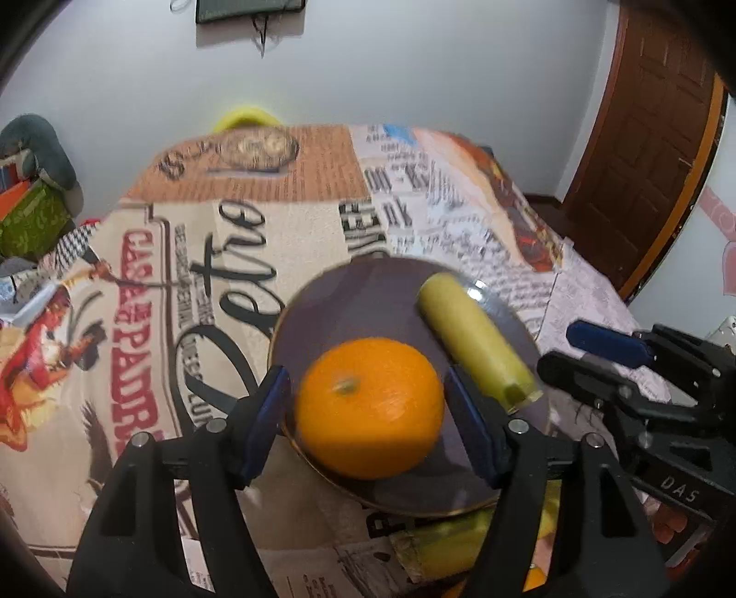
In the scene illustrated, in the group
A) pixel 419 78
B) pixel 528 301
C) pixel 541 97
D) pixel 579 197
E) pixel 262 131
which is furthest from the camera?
pixel 579 197

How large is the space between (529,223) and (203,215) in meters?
0.423

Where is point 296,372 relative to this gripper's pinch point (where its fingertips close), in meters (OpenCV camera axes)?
(-0.042, 0.009, 0.025)

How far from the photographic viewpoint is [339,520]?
0.117m

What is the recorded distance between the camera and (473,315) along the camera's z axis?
18.5cm

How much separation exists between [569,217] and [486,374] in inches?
85.93

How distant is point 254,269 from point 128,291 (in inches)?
5.16

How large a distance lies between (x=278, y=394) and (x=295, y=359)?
66mm

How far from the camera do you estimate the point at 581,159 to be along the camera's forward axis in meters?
1.414

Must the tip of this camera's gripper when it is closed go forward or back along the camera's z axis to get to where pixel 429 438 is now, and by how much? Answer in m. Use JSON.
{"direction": "back", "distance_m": 0.038}

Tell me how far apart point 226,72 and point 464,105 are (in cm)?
108.5

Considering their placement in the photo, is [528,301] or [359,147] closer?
[528,301]

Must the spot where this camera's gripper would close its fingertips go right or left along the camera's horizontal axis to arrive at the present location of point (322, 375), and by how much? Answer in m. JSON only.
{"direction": "left", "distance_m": 0.018}

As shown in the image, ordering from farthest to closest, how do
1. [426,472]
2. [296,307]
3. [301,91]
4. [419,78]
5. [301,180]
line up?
[419,78]
[301,91]
[301,180]
[296,307]
[426,472]

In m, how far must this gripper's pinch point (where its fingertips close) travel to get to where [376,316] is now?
0.078

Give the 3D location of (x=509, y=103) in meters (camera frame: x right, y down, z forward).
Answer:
(0.758, -1.040, 1.122)

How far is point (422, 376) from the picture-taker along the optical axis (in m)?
0.103

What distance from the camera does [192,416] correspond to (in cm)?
13.5

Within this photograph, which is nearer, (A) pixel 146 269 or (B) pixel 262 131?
(A) pixel 146 269

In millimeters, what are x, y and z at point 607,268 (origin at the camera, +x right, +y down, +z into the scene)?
(1598, -187, 1393)

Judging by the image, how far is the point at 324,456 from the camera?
0.301 ft

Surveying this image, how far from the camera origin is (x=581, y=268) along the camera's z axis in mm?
297

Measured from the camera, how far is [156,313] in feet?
0.609

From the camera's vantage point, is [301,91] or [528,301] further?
[301,91]

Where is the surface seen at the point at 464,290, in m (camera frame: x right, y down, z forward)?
(0.070, -0.004, 0.199)

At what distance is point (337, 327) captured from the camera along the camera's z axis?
19.0 cm

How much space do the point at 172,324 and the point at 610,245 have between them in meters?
2.194
